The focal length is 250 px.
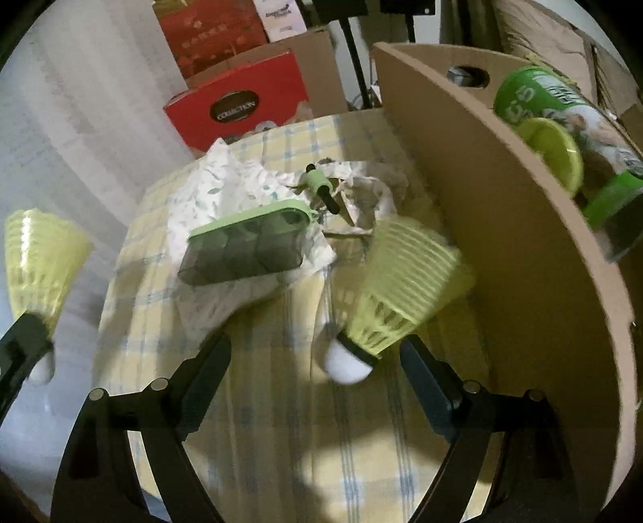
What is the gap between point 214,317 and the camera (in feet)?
0.495

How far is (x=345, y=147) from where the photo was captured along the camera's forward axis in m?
0.228

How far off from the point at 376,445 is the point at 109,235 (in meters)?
0.450

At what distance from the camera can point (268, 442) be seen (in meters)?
0.114

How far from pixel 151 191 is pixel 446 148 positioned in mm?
386

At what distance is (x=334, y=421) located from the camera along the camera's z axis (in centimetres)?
11.4

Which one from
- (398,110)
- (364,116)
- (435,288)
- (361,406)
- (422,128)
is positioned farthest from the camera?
(364,116)

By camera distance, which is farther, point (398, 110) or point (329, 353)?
point (398, 110)

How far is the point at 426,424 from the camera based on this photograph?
0.102 m

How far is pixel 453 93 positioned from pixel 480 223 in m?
0.069

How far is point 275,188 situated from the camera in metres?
0.184

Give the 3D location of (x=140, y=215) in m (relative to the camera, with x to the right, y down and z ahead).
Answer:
(-0.253, -0.074, 0.285)

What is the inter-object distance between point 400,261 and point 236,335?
115mm

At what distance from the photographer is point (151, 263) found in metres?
0.221

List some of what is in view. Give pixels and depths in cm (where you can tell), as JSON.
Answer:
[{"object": "green can", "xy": [563, 120]}, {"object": "cardboard box", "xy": [502, 225], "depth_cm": 8.3}, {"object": "white patterned cloth bag", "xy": [217, 188], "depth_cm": 21.0}, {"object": "green-handled jump rope", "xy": [319, 185]}, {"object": "green-lidded compartment case", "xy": [245, 245], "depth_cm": 15.7}]

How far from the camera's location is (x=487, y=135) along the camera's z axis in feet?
0.236

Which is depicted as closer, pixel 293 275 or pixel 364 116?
pixel 293 275

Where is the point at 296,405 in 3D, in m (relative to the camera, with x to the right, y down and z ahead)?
(-0.011, 0.078, 0.123)
